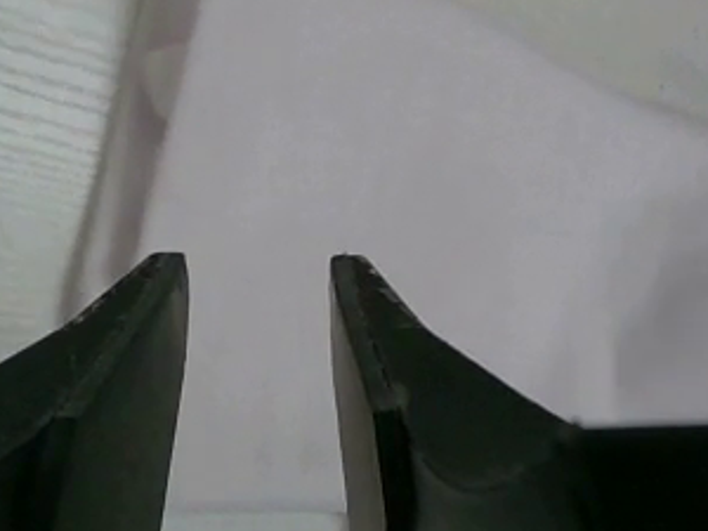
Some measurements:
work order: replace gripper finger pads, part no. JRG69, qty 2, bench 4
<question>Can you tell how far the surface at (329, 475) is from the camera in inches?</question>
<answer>10.6 in</answer>
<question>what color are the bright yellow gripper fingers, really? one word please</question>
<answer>black</answer>
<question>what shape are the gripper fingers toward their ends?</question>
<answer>tapered, with narrow blunt tips</answer>
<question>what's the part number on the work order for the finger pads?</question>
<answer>part no. JRG69</answer>
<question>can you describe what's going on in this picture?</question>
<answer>two dark gripper fingers reach in from the bottom, over a smooth, pale surface with a slight pinkish-lilac tint. there's a whitish, finely lined surface along the left side and a pale, curved shape in the top right corner. nothing is being held between the fingers.</answer>
